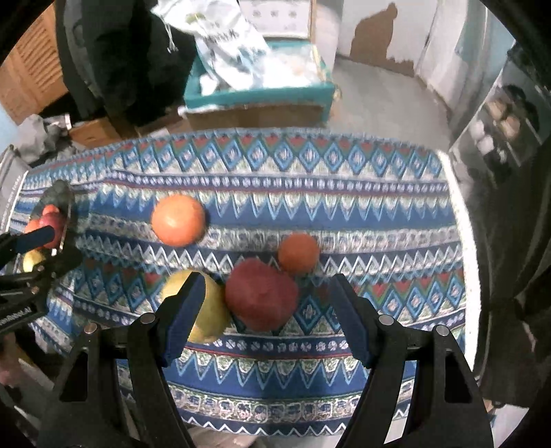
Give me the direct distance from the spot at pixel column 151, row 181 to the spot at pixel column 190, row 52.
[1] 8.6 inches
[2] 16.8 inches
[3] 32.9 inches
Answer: 2
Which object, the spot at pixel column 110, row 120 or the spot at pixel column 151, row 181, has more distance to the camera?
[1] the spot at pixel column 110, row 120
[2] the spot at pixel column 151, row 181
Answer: 1
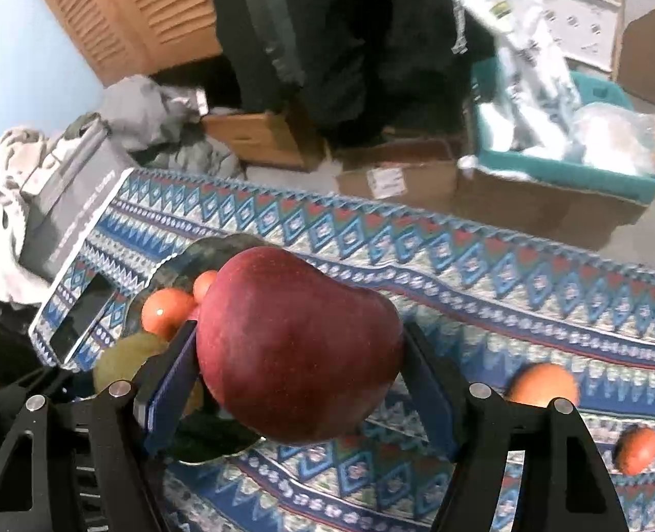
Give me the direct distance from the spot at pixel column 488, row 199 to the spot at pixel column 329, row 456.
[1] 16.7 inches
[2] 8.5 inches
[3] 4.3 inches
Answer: 1
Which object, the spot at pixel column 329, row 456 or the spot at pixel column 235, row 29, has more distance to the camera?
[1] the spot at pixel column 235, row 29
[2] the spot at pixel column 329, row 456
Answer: 1
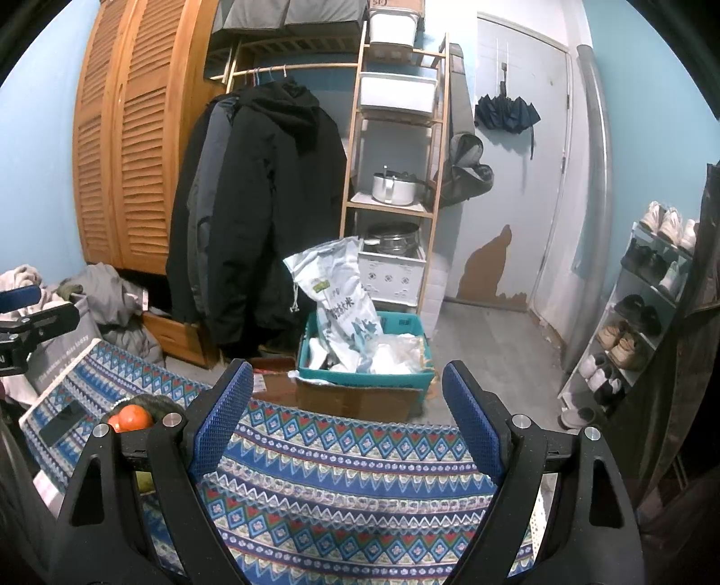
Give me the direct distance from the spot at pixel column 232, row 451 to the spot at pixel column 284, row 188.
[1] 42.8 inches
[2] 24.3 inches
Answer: 2
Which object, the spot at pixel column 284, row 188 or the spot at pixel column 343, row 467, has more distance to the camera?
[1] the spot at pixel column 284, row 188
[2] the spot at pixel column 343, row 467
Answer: 1
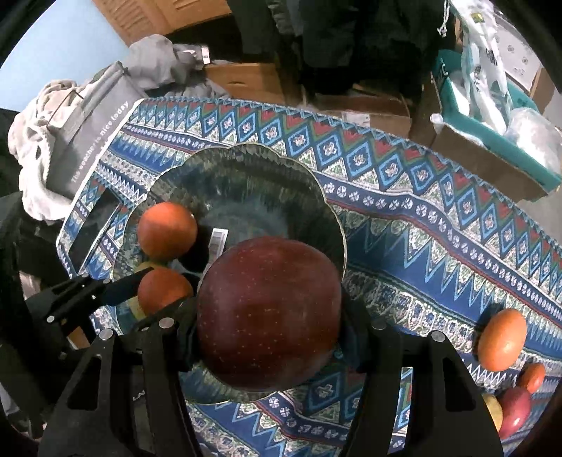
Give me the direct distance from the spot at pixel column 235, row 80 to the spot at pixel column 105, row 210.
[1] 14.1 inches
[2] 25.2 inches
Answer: 2
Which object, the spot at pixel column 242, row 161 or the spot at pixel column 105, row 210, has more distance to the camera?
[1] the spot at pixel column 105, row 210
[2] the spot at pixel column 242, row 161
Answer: 1
